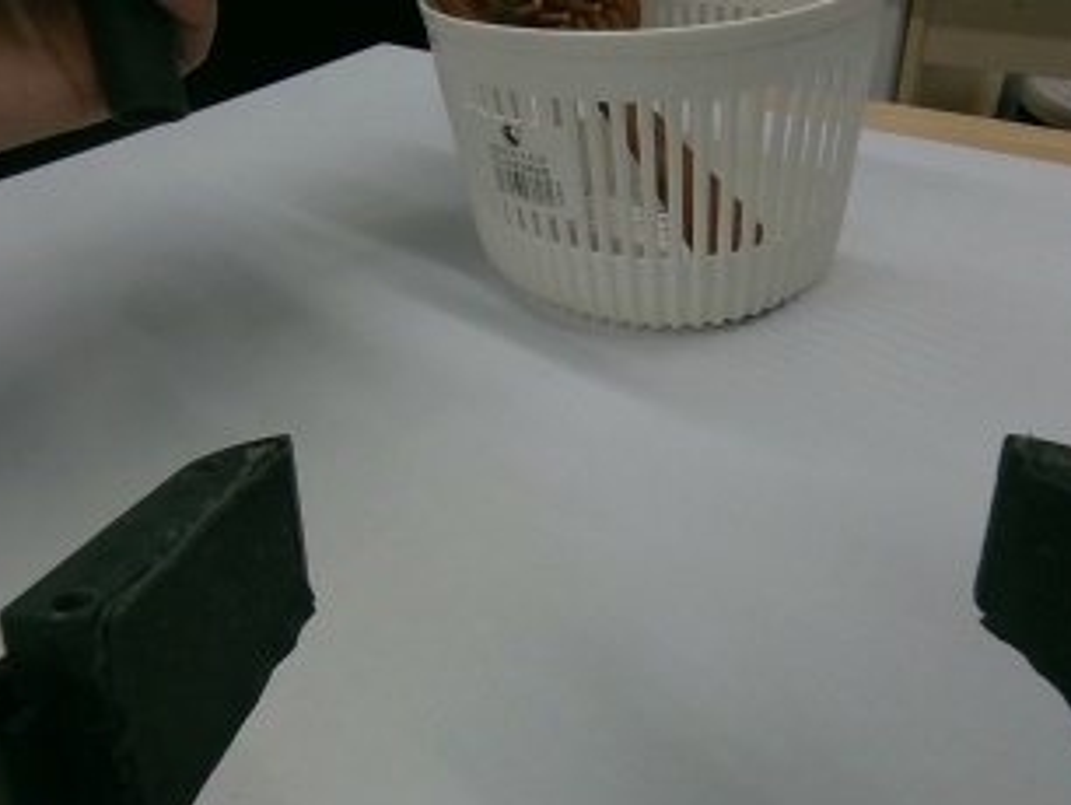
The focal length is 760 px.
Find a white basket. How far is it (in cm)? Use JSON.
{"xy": [719, 92], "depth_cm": 21.3}
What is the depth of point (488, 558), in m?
0.202
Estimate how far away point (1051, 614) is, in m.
0.083
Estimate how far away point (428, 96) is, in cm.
50.3
